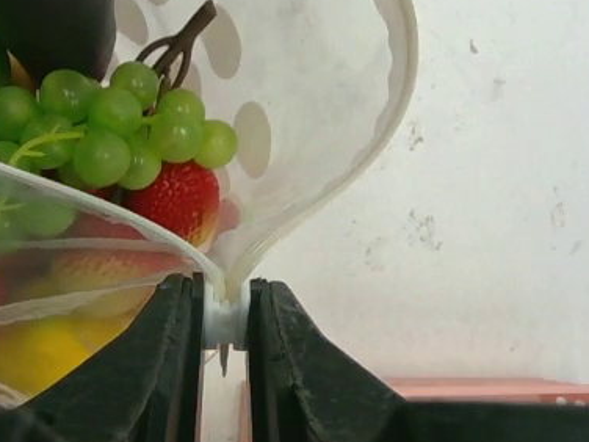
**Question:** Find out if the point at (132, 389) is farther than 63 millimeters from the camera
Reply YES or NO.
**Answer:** YES

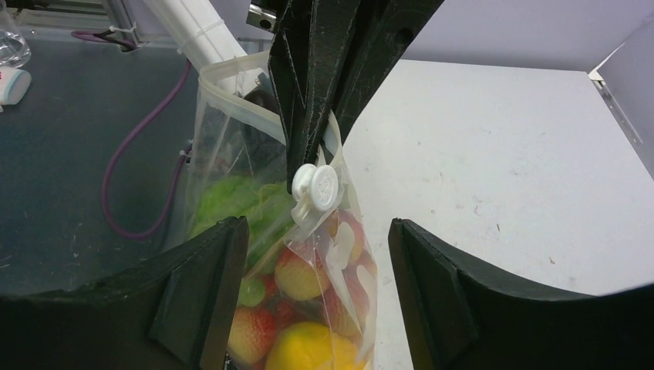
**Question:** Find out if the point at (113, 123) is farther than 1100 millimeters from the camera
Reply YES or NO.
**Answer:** NO

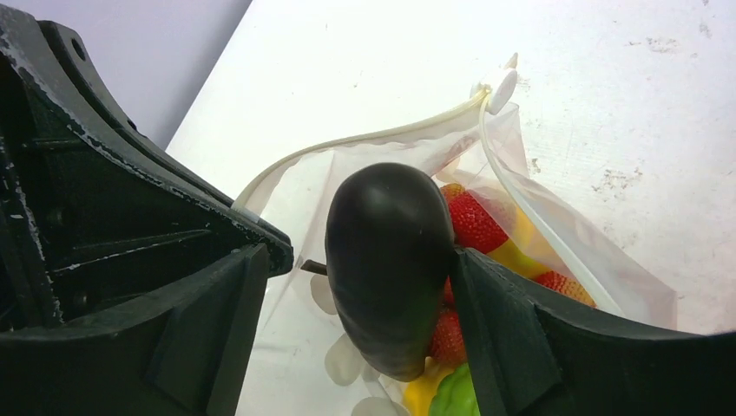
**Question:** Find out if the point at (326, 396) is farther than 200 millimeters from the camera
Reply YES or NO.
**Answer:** YES

